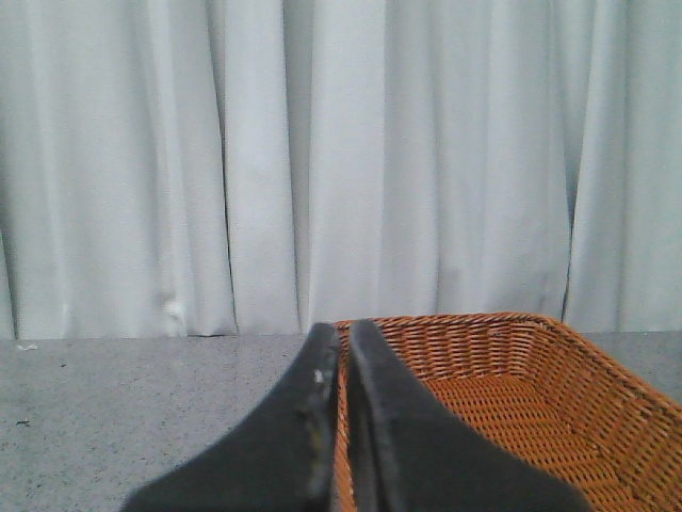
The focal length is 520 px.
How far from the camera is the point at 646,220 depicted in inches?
27.51

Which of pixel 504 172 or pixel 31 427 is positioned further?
pixel 504 172

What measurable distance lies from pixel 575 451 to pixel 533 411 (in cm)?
6.0

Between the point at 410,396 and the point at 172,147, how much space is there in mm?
590

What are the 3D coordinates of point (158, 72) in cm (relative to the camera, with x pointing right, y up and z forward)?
(-21.1, 18.7, 60.9)

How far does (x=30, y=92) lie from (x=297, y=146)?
317 mm

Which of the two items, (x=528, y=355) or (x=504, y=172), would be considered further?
(x=504, y=172)

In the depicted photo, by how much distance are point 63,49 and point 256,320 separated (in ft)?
1.278

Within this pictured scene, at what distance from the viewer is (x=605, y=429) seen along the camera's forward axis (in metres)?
0.406

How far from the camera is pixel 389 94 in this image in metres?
0.627

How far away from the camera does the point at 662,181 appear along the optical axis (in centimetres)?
68.7

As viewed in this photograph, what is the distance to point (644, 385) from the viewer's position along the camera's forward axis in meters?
0.395

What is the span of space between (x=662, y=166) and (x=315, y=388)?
74.2 cm

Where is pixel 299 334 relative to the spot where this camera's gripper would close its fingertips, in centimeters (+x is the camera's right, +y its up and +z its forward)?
(-5.4, -9.8, 57.2)

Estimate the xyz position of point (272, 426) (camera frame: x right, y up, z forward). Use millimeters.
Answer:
(-9, -25, 70)

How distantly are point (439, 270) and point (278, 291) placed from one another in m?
0.213

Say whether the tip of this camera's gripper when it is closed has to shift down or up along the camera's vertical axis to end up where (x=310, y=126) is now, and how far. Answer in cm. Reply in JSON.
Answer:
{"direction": "up", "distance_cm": 16.6}

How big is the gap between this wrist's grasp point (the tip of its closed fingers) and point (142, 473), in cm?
35.7

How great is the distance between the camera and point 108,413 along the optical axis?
49.4 cm

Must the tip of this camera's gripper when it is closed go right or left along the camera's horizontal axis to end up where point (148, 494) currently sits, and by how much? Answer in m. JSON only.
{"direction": "left", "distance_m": 0.019}

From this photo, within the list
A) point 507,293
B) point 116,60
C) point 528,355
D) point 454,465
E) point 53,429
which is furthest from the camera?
point 507,293

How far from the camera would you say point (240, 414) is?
0.487 metres

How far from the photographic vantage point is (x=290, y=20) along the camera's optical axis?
62.3 centimetres

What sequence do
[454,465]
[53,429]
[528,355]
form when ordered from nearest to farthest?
[454,465] < [53,429] < [528,355]

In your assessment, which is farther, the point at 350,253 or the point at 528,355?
the point at 350,253

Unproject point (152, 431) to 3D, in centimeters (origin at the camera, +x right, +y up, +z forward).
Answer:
(-16.5, -17.2, 46.2)

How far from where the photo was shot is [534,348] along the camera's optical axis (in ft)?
1.742
